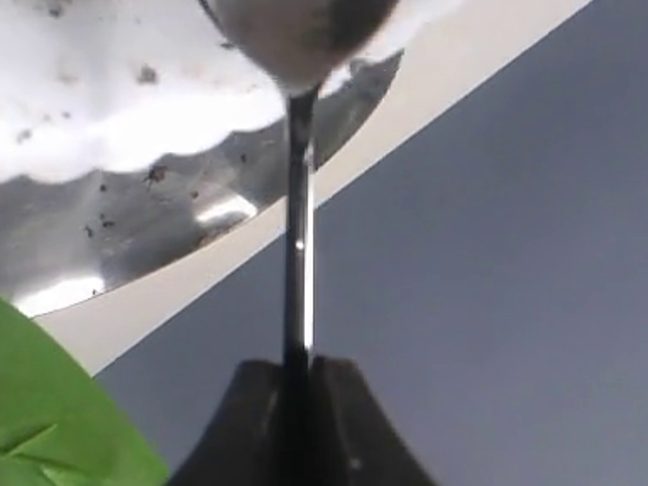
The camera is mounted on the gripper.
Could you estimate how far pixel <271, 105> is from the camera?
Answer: About 160 mm
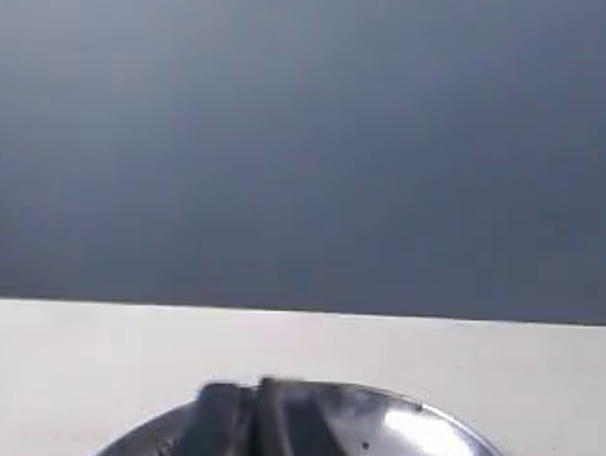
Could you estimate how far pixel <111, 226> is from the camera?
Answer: About 1080 mm
